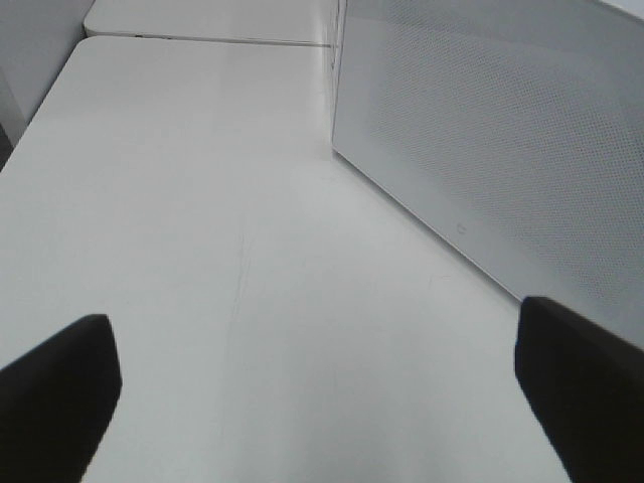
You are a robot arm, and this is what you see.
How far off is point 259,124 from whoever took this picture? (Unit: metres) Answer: 0.592 m, roughly.
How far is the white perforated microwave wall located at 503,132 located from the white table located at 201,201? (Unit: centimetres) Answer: The distance is about 29.1 cm.
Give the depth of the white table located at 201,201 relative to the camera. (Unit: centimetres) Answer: 50.1 cm or so.
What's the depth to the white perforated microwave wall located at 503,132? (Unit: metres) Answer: The camera is 0.373 m from the white perforated microwave wall located at 503,132.
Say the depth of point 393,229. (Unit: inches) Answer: Depth: 19.1 in.
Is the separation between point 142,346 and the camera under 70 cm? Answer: Yes.
